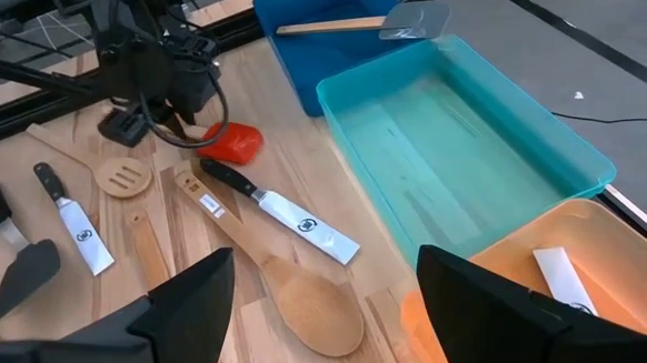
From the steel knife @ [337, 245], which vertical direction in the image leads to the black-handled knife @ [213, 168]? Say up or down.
up

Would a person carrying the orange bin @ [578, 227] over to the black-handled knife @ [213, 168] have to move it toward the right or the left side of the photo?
left

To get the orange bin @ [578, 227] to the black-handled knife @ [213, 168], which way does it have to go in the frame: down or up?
up

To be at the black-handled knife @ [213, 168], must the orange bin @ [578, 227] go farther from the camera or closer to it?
farther

